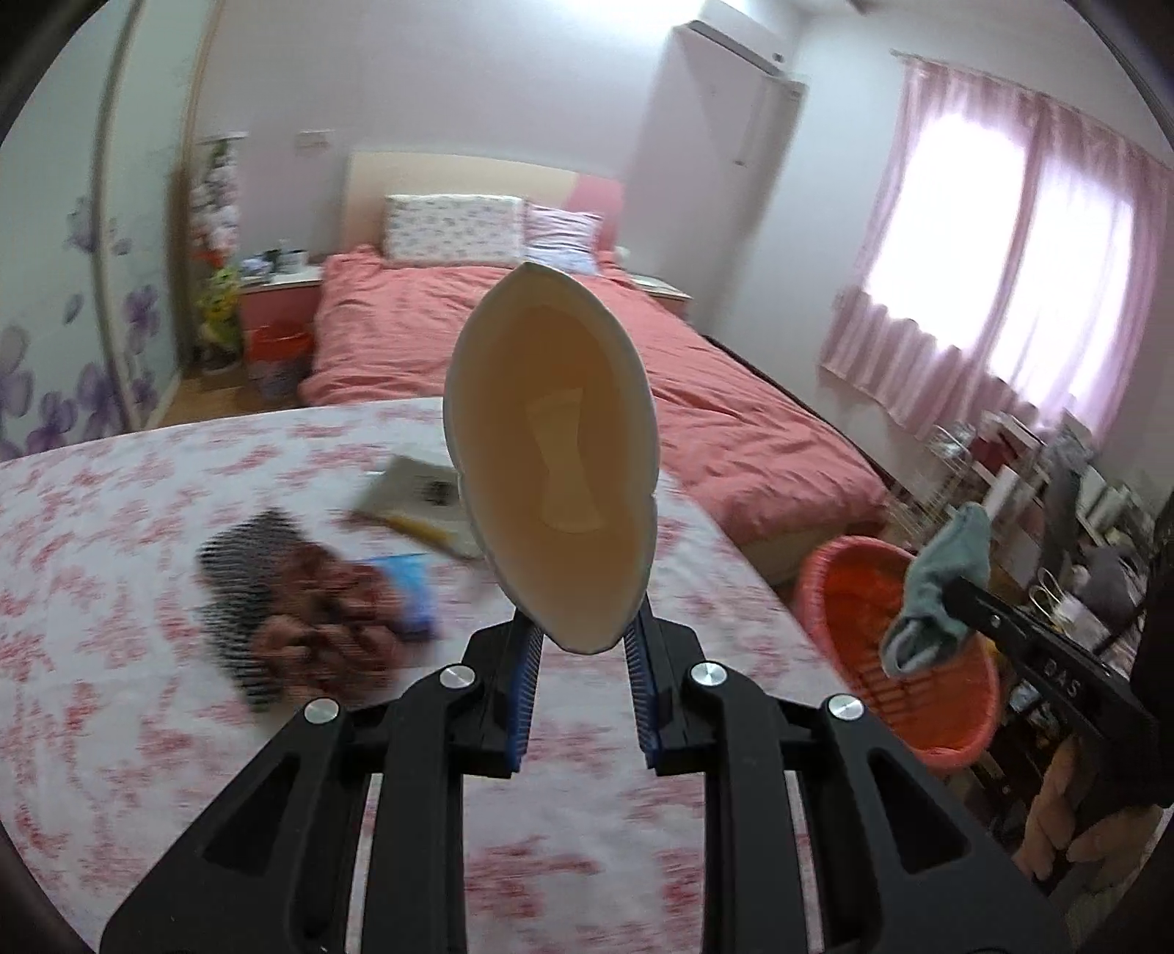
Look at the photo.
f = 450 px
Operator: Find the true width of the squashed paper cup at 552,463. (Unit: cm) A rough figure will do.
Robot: 4 cm
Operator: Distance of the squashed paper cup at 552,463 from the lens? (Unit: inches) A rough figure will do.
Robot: 4 in
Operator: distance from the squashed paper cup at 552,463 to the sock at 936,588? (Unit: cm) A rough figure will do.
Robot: 21 cm
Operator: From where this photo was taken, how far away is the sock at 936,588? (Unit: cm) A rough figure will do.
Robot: 17 cm
